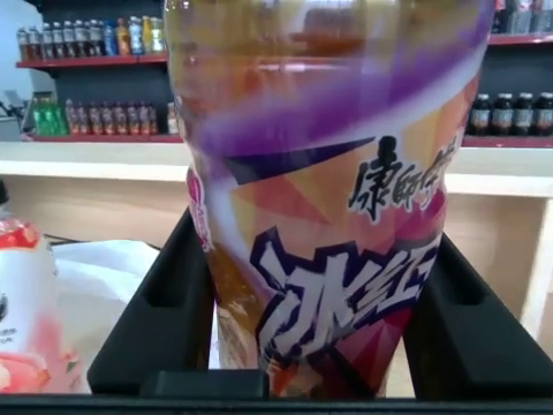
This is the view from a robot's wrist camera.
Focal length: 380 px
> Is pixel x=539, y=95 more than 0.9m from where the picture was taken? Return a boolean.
true
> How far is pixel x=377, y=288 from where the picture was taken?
around 0.08m
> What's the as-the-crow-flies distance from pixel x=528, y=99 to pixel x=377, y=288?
around 1.86m
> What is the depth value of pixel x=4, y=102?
around 3.27m
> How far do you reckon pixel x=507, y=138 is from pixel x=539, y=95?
around 0.31m
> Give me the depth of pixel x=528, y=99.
around 1.56m
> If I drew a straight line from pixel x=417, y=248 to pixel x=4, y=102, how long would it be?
around 4.12m
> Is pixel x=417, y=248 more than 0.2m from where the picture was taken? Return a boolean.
false
